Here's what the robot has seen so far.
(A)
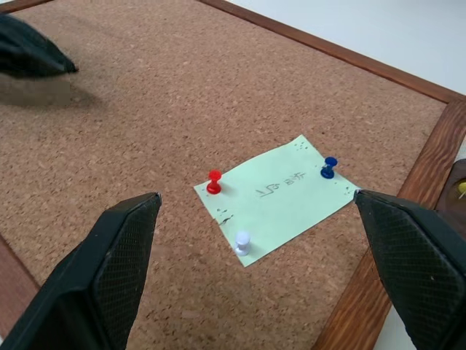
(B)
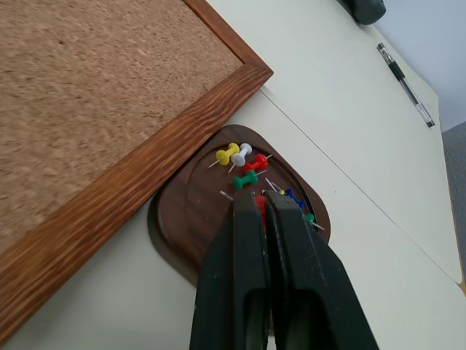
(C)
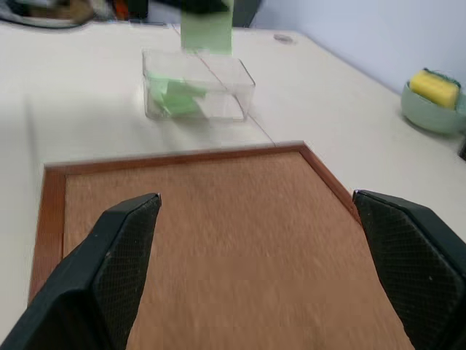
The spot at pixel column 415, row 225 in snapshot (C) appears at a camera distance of 7.0 cm.
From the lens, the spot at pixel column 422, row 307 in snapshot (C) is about 6.7 cm away.
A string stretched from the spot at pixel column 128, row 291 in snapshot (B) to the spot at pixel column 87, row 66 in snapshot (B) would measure 9.6 cm.
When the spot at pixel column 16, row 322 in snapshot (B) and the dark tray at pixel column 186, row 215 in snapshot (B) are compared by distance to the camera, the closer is the spot at pixel column 16, row 322 in snapshot (B).
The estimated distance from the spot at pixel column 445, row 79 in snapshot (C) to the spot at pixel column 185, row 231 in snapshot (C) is 48.9 cm.
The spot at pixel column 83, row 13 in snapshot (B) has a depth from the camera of 13.4 cm.
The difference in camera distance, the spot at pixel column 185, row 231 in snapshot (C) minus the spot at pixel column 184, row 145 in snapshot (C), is -10.5 cm.
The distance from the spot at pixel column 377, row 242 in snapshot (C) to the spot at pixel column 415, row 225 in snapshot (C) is 1.9 cm.
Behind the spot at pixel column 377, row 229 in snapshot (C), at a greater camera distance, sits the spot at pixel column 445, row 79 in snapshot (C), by 37.0 cm.
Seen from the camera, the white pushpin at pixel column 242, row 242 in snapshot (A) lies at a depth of 12.3 cm.
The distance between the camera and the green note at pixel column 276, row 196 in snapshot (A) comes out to 15.1 cm.
